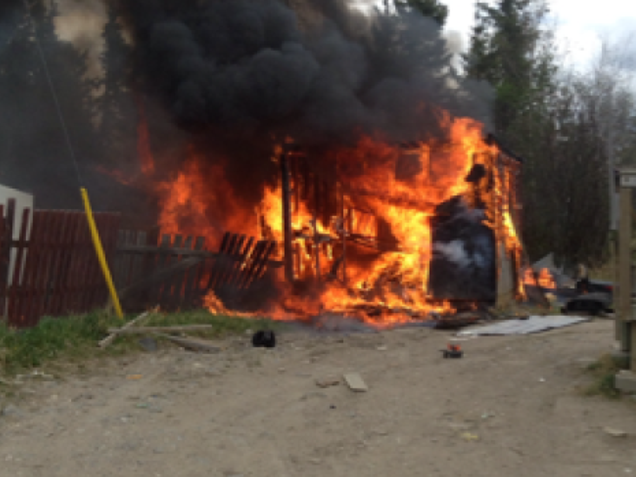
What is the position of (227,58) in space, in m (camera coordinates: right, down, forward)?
(-1.86, -3.72, 13.78)

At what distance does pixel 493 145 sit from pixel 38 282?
27.4ft

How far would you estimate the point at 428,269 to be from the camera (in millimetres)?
12919

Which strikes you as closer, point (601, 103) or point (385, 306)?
point (385, 306)

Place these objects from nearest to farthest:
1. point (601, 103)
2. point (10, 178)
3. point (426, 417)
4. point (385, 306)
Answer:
1. point (426, 417)
2. point (385, 306)
3. point (10, 178)
4. point (601, 103)

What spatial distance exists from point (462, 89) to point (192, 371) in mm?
11188

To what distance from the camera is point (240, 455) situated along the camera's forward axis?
4767mm

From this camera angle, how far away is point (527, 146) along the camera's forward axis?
21643 millimetres

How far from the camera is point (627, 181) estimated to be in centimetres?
577

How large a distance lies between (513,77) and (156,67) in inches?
630

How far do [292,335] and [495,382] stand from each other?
3.89 metres

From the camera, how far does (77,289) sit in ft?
29.6

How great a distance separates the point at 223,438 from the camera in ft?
17.0

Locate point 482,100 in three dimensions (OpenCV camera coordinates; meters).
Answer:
(4.34, -3.65, 17.39)

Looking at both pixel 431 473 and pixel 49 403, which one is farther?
pixel 49 403

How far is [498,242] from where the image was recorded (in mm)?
12634

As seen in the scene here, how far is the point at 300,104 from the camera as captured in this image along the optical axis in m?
13.5

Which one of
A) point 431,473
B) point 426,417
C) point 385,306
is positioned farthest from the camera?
point 385,306

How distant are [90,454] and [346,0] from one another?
44.4ft

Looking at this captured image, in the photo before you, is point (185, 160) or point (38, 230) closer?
point (38, 230)

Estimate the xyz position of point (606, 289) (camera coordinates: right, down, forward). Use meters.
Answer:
(6.42, 1.13, 14.55)

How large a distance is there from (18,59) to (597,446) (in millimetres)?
15720

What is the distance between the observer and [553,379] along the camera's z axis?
6.48m
